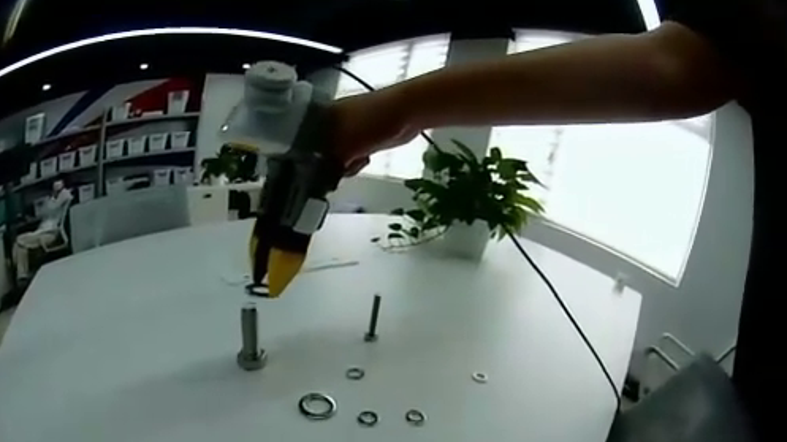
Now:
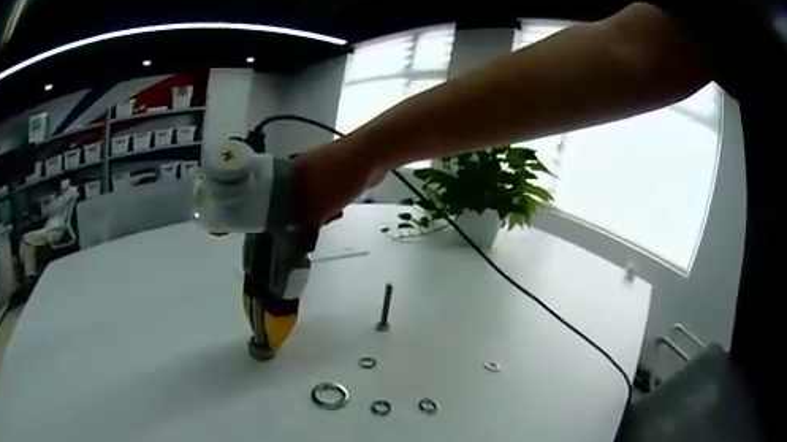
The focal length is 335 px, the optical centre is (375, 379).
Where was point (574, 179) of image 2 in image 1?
[565, 190]
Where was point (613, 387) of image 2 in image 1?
[602, 396]
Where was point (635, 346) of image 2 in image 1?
[625, 355]
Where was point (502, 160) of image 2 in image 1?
[493, 171]
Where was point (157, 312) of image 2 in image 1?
[148, 320]
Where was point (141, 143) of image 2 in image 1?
[136, 147]
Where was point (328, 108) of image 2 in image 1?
hidden
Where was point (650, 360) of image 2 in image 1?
[639, 369]
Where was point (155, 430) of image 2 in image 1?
[146, 438]
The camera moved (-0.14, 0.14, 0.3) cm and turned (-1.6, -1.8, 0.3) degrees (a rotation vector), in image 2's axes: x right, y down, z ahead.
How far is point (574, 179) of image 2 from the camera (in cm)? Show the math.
Match in image 1: (565, 190)
Lens distortion: too large to triangulate
Estimated depth ≈ 190.9 cm
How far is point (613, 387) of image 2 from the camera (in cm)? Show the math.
Match in image 1: (602, 396)
Lens distortion: too large to triangulate
Estimated depth ≈ 39.9 cm
